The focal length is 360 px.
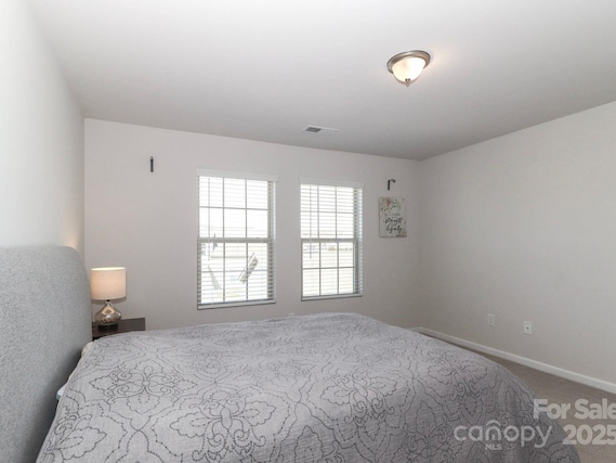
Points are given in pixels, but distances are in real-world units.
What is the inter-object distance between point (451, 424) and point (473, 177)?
3460 mm

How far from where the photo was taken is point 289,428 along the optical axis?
49.7 inches

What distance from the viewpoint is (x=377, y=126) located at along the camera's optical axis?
3.65 meters

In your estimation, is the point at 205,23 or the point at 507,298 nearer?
the point at 205,23

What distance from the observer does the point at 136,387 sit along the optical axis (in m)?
1.37

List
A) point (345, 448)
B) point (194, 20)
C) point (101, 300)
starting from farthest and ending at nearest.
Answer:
point (101, 300) → point (194, 20) → point (345, 448)

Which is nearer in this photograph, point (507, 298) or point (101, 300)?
point (101, 300)

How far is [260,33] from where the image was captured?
200 cm

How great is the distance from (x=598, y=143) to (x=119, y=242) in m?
4.51

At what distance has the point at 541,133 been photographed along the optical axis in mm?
3648

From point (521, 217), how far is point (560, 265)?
60 cm

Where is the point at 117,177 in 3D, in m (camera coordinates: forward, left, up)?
(3.45, 1.86, 0.53)

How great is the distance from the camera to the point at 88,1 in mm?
1714

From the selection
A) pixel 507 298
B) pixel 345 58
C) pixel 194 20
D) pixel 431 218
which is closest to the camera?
pixel 194 20

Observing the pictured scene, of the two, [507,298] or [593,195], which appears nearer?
[593,195]

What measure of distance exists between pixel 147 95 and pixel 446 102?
2.45m

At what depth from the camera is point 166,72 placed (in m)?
2.43

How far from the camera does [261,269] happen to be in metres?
4.17

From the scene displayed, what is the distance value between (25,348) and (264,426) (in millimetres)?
809

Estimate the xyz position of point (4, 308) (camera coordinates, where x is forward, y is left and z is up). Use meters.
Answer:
(0.97, 0.84, -0.21)

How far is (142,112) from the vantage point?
317 cm

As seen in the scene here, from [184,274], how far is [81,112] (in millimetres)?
1781

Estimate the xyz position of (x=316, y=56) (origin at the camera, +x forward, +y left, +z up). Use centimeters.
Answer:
(226, -5, 110)
